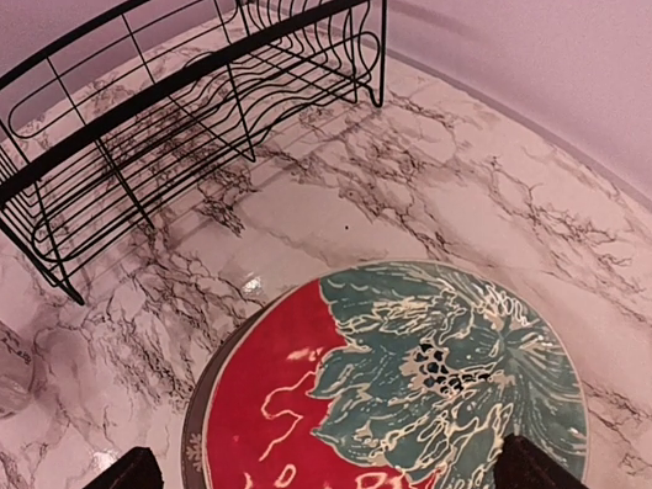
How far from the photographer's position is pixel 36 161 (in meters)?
0.24

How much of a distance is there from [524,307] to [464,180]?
18.9cm

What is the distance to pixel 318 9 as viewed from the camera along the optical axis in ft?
1.05

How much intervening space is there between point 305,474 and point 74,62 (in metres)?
0.85

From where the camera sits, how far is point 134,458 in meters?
0.08

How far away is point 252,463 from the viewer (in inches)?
8.36

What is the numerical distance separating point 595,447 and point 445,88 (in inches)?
16.76

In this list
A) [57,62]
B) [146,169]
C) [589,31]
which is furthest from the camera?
[57,62]

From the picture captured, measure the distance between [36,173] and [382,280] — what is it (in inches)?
9.84

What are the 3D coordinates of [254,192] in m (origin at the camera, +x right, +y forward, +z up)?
(-0.071, 0.416, 0.051)

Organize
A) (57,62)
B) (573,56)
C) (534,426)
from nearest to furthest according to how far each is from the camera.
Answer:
(534,426) → (573,56) → (57,62)

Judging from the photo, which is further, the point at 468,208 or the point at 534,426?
the point at 468,208

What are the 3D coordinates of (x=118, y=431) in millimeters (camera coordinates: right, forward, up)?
(-160, 280, -144)

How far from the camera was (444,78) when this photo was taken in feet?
1.68

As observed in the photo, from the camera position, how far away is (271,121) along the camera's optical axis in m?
0.49

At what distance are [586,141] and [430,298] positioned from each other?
305 millimetres

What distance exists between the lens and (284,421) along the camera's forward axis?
0.756ft

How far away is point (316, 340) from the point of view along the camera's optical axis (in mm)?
258

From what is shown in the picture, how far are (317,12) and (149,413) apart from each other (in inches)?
13.73

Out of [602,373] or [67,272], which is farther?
[67,272]

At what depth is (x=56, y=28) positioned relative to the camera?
2.053 ft

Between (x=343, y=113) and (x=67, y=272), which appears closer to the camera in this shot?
(x=67, y=272)

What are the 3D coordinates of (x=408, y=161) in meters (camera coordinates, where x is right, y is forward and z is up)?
(0.082, 0.415, 0.083)
